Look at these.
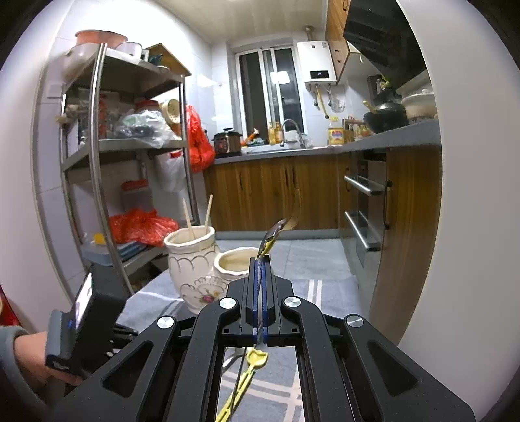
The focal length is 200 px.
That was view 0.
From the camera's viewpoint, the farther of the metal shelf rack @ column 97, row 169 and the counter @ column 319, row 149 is the counter.
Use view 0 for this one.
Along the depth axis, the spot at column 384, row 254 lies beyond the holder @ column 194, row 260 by 288 millimeters.
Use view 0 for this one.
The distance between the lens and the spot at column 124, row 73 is 539 millimeters.
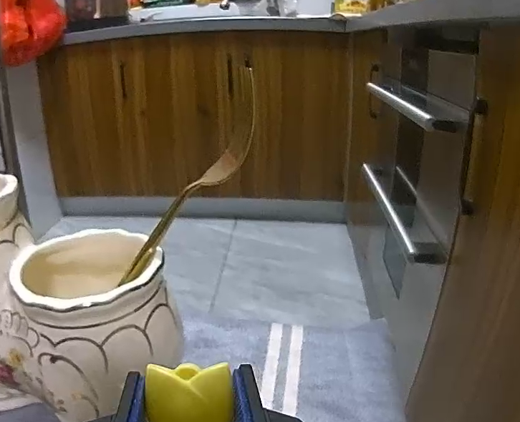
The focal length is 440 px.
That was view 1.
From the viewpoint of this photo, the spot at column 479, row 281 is 488 millimeters away.
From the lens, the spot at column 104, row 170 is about 1695 millimeters away.
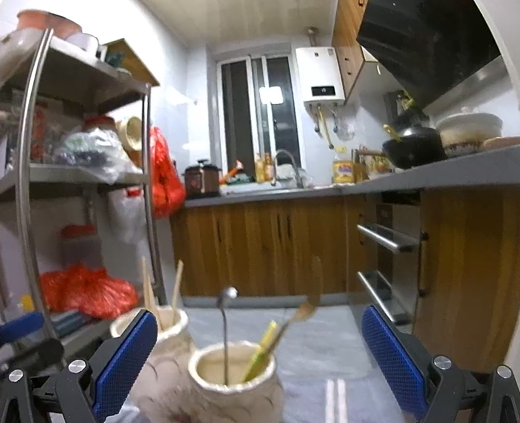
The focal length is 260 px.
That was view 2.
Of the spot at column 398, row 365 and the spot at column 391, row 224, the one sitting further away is the spot at column 391, row 224.
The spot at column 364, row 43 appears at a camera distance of 1163 millimeters.
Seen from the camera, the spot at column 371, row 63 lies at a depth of 1233 millimeters.
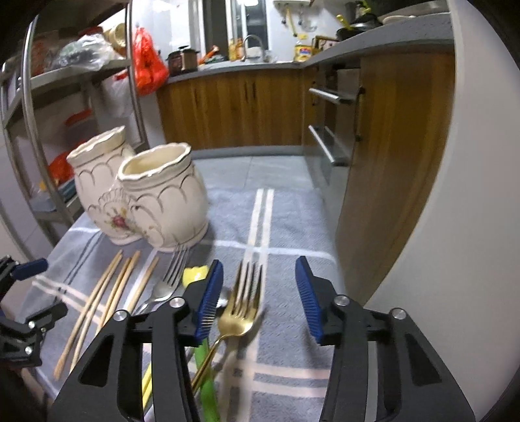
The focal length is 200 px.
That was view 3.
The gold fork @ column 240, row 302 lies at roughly 142 millimeters from the camera.
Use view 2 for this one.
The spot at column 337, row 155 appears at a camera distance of 1881 millimeters.
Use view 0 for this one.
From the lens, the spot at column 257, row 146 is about 2196 millimeters away.
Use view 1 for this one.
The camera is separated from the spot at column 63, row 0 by 1565 millimeters.
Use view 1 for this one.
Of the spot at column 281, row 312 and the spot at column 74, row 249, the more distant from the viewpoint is the spot at column 281, row 312.
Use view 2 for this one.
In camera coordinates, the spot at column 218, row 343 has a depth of 1244 millimeters.
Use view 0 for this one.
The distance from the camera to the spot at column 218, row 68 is 1845 millimeters.
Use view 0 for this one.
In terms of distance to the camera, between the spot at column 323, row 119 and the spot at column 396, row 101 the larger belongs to the spot at column 323, row 119.
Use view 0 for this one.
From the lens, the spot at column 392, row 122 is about 797 millimeters away.
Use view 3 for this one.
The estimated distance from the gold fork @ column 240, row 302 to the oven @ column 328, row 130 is 796 millimeters.
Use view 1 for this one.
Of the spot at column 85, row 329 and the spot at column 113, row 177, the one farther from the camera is the spot at column 113, row 177.
